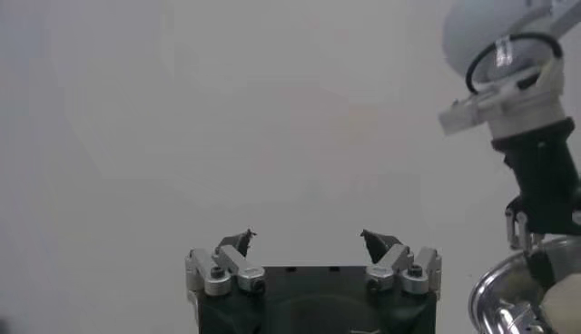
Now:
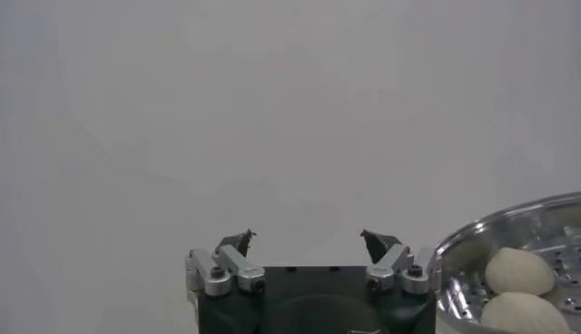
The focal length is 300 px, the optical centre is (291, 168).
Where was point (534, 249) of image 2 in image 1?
out of view
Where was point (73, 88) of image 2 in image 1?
[119, 113]
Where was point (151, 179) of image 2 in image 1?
[189, 200]
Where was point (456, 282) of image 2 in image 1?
[508, 315]
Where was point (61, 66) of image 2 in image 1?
[109, 93]
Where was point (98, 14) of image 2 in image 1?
[144, 44]
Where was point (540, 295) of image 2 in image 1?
out of view
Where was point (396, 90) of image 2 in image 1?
[432, 112]
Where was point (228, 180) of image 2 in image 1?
[264, 202]
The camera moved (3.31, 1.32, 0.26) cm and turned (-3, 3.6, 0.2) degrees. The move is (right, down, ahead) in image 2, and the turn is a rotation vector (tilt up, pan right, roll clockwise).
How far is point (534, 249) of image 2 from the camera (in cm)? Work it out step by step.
Same point in image 1: out of view, so can't triangulate
Estimated depth: about 43.8 cm
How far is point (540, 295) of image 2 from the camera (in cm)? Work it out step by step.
Same point in image 1: out of view, so can't triangulate
Estimated depth: about 38.2 cm
